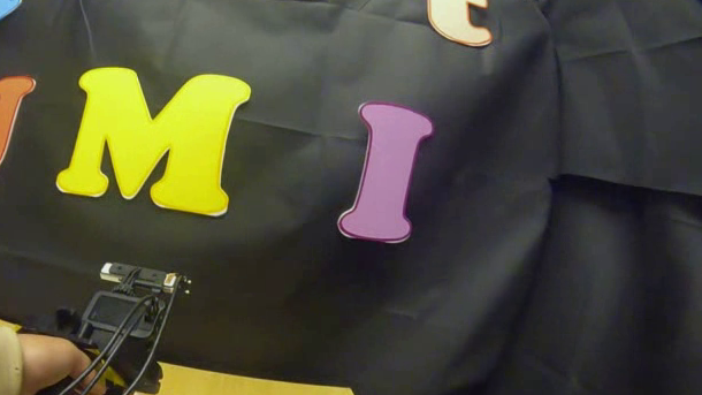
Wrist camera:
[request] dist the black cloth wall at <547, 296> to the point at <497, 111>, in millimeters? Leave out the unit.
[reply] 481
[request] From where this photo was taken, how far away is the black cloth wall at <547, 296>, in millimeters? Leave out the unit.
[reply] 718
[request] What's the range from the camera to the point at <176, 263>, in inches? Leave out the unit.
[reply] 25.0
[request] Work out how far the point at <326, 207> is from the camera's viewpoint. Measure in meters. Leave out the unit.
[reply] 0.716
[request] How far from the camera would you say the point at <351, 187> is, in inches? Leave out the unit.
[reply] 28.7
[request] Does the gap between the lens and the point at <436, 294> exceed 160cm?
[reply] No.
